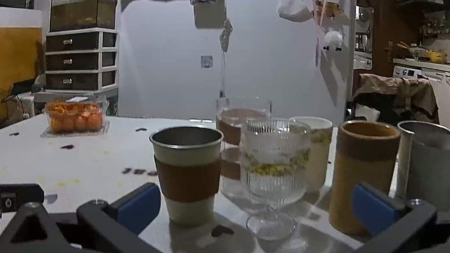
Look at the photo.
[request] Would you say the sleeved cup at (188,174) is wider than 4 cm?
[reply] Yes
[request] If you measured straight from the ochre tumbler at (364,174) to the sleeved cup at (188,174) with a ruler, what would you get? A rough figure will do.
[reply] 19 cm
